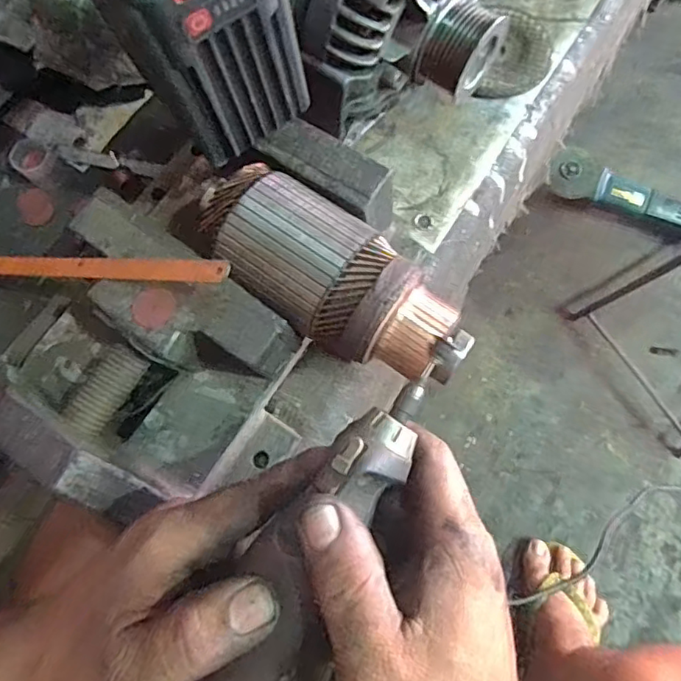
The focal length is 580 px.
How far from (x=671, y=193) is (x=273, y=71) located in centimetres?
93.7

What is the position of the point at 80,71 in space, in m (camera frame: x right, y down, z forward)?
(-0.215, -0.225, 0.460)

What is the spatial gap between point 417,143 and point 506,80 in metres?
0.091

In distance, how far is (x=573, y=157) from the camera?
3.074 ft

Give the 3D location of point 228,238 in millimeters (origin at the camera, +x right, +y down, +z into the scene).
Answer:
(-63, -59, 322)

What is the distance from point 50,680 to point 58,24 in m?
0.440

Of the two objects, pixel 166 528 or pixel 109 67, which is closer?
pixel 166 528

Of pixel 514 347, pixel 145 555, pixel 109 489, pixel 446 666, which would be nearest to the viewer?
pixel 446 666

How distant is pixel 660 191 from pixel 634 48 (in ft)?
1.139

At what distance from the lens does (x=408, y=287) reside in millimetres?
311

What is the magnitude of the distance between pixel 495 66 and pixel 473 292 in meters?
0.581

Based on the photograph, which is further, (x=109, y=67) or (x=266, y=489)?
(x=109, y=67)

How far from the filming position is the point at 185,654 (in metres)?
0.222

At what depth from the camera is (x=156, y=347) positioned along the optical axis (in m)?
0.320

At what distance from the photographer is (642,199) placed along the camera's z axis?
3.145 ft

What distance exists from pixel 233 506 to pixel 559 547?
74.4 centimetres

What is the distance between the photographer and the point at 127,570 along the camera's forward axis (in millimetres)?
251

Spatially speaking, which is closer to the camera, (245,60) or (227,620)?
(227,620)

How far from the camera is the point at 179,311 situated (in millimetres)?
323

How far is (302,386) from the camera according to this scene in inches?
15.83

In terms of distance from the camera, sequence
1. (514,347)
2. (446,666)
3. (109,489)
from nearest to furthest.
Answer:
(446,666)
(109,489)
(514,347)

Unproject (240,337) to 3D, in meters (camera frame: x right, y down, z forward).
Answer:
(-0.054, -0.004, 0.317)

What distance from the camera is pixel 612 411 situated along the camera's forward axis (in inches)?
36.49
